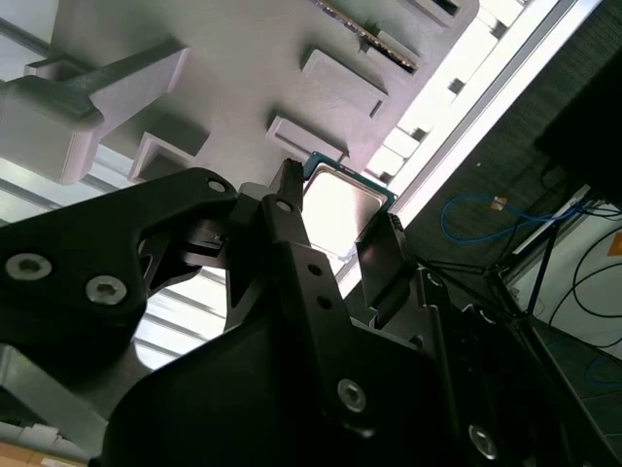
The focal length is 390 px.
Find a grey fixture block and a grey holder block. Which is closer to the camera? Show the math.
Grey fixture block: at (323, 68), depth ~ 23.7 cm
Grey holder block: at (54, 122), depth ~ 12.6 cm
Compare the depths: 12.6 < 23.7
Answer: grey holder block
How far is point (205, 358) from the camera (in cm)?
6.6
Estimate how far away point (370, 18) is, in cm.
23.2
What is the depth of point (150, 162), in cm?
26.1
